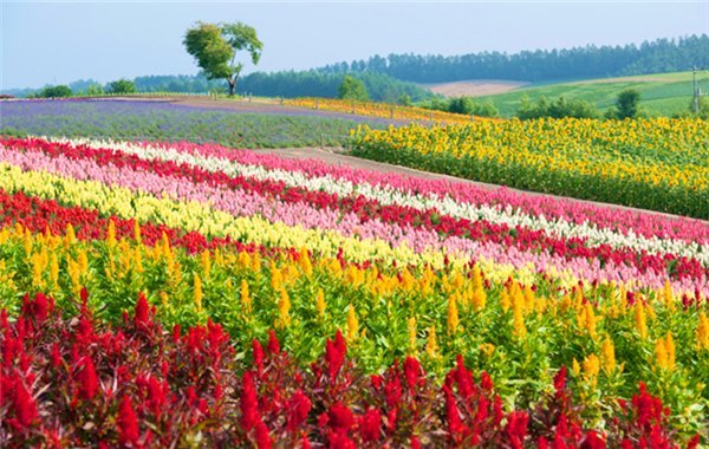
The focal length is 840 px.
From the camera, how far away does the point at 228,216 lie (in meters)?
11.8

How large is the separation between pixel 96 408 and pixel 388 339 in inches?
84.0

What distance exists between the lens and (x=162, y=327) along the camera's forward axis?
6117 millimetres

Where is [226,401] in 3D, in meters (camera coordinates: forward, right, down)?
(4.97, -0.76, 1.05)

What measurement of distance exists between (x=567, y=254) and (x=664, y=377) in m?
6.78

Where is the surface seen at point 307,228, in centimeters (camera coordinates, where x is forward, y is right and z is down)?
(1255, -70, 6)

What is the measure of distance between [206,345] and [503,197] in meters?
12.3

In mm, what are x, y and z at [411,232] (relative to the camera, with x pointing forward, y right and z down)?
(11875, 811, 109)

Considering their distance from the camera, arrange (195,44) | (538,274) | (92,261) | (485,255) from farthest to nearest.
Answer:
(195,44)
(485,255)
(538,274)
(92,261)

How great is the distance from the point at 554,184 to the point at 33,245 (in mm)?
18184

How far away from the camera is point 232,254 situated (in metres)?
8.02

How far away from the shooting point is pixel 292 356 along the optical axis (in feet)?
18.7

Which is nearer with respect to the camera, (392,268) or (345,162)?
(392,268)

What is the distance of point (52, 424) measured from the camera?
4.53 meters

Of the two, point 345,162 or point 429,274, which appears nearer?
point 429,274

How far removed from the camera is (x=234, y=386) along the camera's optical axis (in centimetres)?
541

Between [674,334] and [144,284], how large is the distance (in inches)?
169

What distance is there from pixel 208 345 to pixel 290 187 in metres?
11.1

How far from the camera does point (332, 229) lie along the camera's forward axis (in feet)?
39.5

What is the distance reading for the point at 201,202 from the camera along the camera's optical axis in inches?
551

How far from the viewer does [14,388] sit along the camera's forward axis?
4.57 m

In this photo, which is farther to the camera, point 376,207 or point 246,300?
point 376,207

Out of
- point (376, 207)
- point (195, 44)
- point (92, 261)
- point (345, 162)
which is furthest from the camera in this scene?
point (195, 44)
